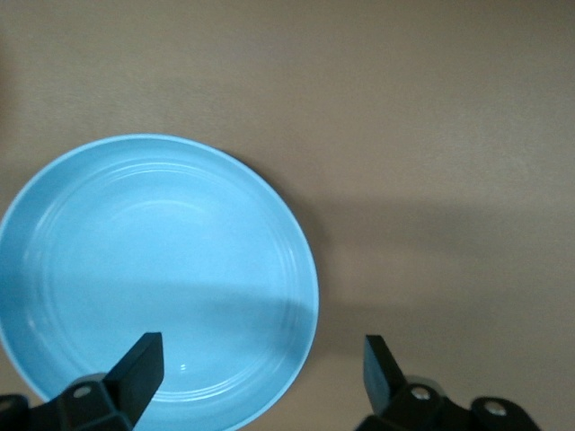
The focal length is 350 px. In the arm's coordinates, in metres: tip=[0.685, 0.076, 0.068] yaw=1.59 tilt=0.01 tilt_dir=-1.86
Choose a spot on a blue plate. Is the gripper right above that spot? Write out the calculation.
Blue plate: pixel (140, 233)
Spot straight below the gripper: (272, 297)
Error right in the picture: about -0.085 m
Error up in the picture: about 0.042 m
Picture right, in the arm's axes = (cos(yaw), sin(yaw)) = (cos(1.59), sin(1.59)) = (-0.019, 1.000)
Picture up, in the arm's axes = (-sin(yaw), cos(yaw)) = (-1.000, -0.019)
Move = error right * picture right + error up * picture up = -0.085 * (-0.019, 1.000) + 0.042 * (-1.000, -0.019) = (-0.040, -0.086) m
New position = tip + move = (0.685, 0.076) + (-0.040, -0.086) = (0.645, -0.010) m
Distance to move = sqrt((-0.040)^2 + (-0.086)^2) = 0.095 m
Lined up (within 0.02 m)? 0.095 >= 0.02, so no
